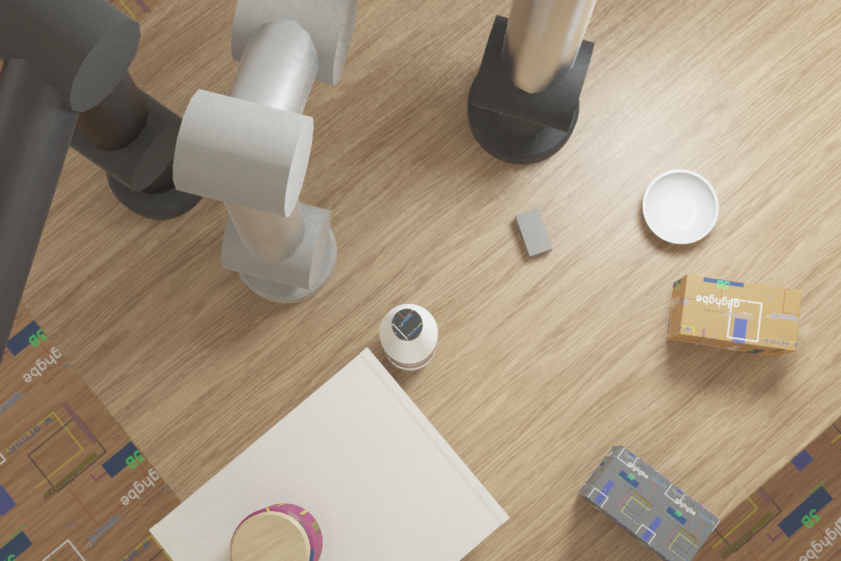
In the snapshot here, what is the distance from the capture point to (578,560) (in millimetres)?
1388

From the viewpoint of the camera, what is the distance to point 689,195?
1438mm

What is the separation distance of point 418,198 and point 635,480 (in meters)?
0.402

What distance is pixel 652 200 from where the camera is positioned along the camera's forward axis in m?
1.434

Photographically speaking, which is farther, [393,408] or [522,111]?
[522,111]

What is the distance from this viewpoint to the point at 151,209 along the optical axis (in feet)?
4.617

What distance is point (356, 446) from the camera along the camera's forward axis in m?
1.163

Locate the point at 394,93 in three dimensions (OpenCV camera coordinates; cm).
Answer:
(-3.0, -21.9, 146.0)

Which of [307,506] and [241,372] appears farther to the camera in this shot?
[241,372]

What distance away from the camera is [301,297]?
1399 millimetres

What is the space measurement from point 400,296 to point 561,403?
0.718ft

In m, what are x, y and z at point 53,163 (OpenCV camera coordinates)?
(-0.297, -0.095, 1.009)

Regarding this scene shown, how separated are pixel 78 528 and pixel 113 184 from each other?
2.874 feet

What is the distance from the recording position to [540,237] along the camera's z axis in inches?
55.88

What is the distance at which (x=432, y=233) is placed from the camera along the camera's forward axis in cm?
143.8

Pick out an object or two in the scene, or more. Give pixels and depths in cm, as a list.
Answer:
- bowl [681,206]: 143.7 cm
- bottle [409,337]: 119.0 cm

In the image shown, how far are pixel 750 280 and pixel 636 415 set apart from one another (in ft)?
0.669

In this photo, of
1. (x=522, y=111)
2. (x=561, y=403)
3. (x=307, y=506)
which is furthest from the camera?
(x=561, y=403)
